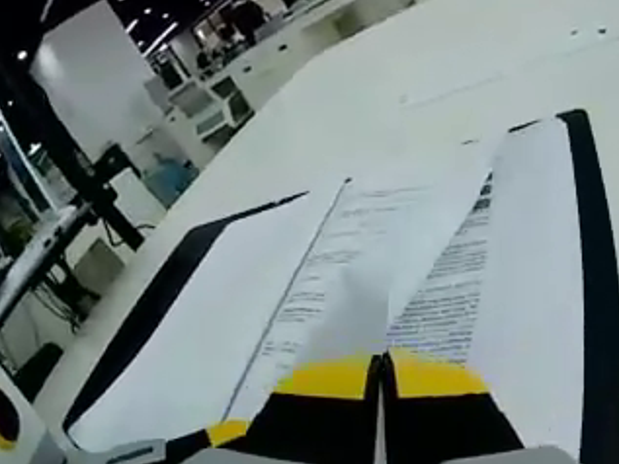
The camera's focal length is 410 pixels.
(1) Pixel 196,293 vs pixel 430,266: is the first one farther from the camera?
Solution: yes
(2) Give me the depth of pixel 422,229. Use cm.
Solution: 23.8 cm
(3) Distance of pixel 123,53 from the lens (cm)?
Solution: 431.0 cm
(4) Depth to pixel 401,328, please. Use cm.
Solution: 19.4 cm
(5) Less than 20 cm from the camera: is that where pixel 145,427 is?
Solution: no
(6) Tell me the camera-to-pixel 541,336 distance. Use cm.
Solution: 14.0 cm
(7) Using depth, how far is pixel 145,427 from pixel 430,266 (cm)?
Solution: 23.6 cm
